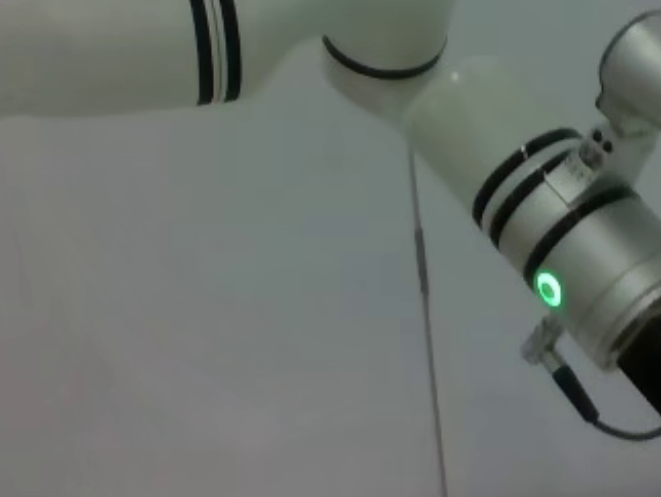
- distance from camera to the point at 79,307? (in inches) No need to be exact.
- 32 in
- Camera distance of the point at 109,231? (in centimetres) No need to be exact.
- 82 cm
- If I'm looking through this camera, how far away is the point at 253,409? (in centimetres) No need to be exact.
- 84 cm
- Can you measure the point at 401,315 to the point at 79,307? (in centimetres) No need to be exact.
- 21 cm
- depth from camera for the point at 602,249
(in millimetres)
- 516 mm
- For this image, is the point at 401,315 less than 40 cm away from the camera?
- No
